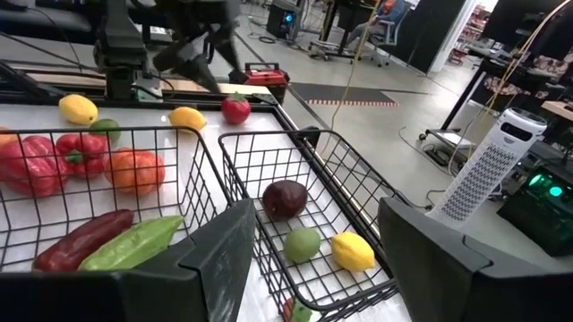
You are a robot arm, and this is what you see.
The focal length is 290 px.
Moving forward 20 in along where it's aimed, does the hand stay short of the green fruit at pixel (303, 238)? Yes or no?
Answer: No
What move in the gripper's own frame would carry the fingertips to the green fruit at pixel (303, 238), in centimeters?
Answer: 0.6 cm to the right, 19.7 cm down, 26.3 cm forward
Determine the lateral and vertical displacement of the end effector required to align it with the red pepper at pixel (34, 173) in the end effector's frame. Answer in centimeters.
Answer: 35.1 cm to the left, 9.2 cm down
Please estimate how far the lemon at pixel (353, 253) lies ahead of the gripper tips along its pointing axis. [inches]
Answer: 10.1 in
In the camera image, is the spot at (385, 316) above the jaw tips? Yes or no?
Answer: No
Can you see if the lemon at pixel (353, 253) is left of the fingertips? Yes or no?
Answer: No
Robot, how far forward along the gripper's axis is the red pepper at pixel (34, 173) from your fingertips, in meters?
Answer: 0.255 m
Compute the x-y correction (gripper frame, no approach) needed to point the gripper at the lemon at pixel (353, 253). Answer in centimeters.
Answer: 8.0 cm to the right, 22.0 cm down
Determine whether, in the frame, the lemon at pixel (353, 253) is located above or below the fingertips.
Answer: Below
